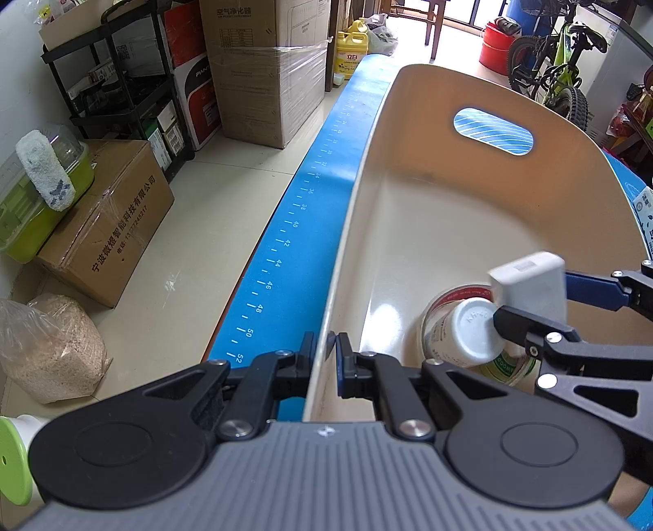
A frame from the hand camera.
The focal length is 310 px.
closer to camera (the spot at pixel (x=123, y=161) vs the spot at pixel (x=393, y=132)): the spot at pixel (x=393, y=132)
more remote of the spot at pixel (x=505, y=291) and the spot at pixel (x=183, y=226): the spot at pixel (x=183, y=226)
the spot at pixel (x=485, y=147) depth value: 24 cm
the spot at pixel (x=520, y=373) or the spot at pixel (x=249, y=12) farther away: the spot at pixel (x=249, y=12)
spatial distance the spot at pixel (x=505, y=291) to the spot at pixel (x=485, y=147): 16 cm
